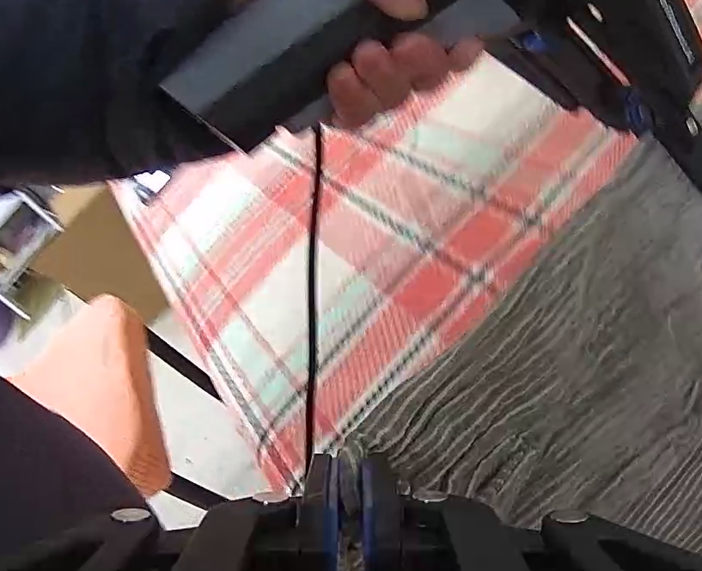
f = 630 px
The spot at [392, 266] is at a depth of 44 centimeters.
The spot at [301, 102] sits 22 centimeters from the camera.
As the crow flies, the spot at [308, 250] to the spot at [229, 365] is 11 centimeters.
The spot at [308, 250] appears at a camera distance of 51 centimeters.
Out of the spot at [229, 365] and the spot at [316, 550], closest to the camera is the spot at [316, 550].
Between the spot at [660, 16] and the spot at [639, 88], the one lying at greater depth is the spot at [639, 88].
